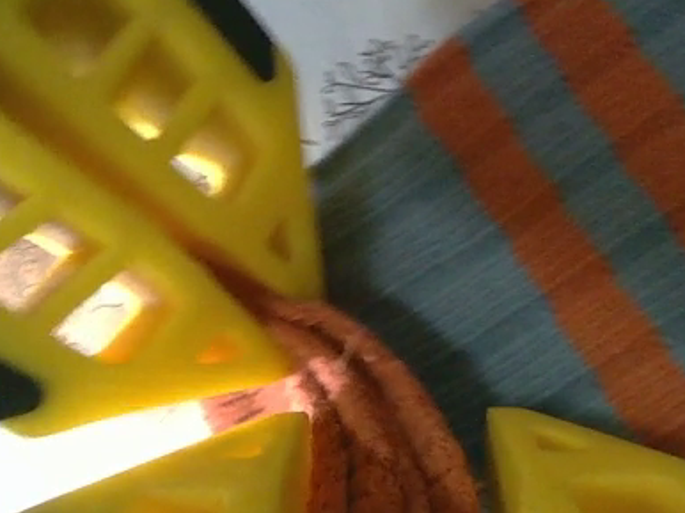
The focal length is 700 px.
Camera-to-cuff @ (385, 464) range? Use centimeters. Digits only.
8.9
How far sideways must you move the gripper to be aligned with the cuff @ (385, 464)? Use centimeters. Digits only. Positive means right.
-0.2
